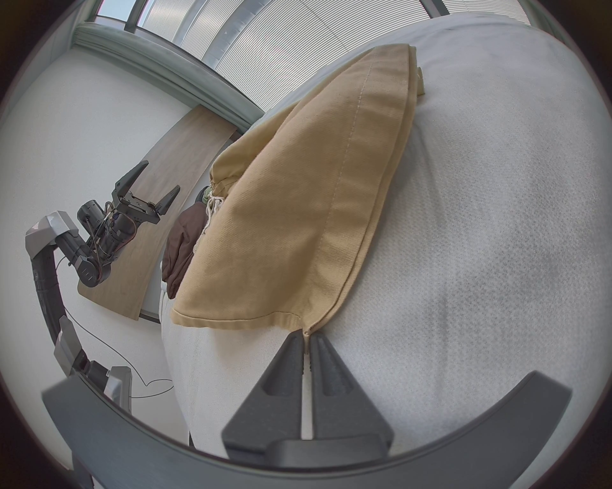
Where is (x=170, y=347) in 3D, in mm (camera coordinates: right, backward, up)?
(-329, -292, -251)

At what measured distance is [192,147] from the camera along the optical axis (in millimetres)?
890

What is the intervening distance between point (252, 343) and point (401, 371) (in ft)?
0.35

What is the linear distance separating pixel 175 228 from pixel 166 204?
242 mm

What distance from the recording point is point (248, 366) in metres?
0.11

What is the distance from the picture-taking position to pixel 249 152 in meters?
0.22

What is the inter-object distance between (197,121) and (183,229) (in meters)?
1.07

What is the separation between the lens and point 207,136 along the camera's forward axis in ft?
3.17

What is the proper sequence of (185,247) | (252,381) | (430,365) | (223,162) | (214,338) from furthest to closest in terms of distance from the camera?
(185,247) → (223,162) → (214,338) → (252,381) → (430,365)

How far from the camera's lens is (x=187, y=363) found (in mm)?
189

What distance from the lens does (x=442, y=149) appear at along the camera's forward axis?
0.229 ft

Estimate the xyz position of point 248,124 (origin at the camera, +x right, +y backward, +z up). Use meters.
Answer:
(-0.449, -1.092, 0.949)

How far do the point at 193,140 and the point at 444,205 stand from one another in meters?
1.38

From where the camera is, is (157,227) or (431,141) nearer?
(431,141)

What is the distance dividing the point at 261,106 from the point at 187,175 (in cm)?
77.2

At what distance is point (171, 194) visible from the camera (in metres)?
0.28

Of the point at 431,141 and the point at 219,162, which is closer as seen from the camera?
the point at 431,141

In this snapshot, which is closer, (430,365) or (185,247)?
(430,365)

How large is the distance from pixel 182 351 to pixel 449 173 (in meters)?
0.40

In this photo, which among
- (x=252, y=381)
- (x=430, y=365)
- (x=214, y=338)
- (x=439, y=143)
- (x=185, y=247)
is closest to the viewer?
(x=430, y=365)

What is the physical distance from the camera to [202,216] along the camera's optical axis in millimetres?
455

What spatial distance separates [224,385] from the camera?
113 millimetres

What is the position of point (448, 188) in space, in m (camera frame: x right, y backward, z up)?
(0.070, -0.063, 0.028)
